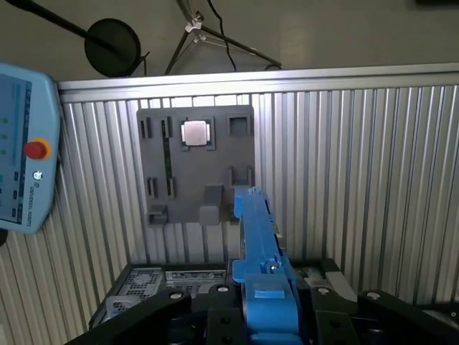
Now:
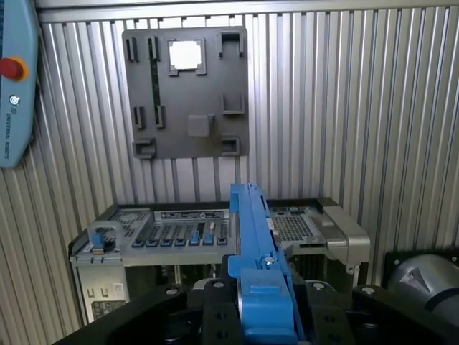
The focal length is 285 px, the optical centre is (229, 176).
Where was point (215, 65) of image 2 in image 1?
[224, 141]
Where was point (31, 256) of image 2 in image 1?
[49, 311]
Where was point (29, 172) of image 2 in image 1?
[48, 235]
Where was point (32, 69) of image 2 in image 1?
[54, 147]
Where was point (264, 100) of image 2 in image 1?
[269, 171]
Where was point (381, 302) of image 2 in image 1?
on the gripper
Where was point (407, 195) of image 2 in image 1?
[405, 256]
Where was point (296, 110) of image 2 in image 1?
[300, 179]
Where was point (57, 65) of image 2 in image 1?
[76, 140]
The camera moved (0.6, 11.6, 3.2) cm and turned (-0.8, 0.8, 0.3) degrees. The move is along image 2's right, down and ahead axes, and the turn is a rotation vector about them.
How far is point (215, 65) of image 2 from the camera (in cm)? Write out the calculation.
Match in image 1: (224, 141)
Lens distortion: small
With the camera's turn undone = (224, 141) rotated by (0.8, -0.8, -0.3) degrees = (220, 137)
Parallax in y = 137 - 65 = 72 px
Pixels from centre = 137 - 176 = -39 px
Depth = (focal length * move down - pixels from centre * move ahead) / parallax = (285 * 11.6 - (-39) * 3.2) / 72 = (3306 - (-124.8)) / 72 = 3430.8 / 72 = 47.7 cm
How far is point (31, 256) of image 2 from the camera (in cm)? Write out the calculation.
Match in image 1: (49, 311)
Lens distortion: small
With the camera's turn undone = (49, 311) rotated by (0.8, -0.8, -0.3) degrees = (45, 308)
Parallax in y = 308 - 256 = 52 px
Pixels from centre = 308 - 176 = 132 px
Depth = (focal length * move down - pixels from centre * move ahead) / parallax = (285 * 11.6 - 132 * 3.2) / 52 = (3306 - 422.4) / 52 = 2883.6 / 52 = 55.5 cm
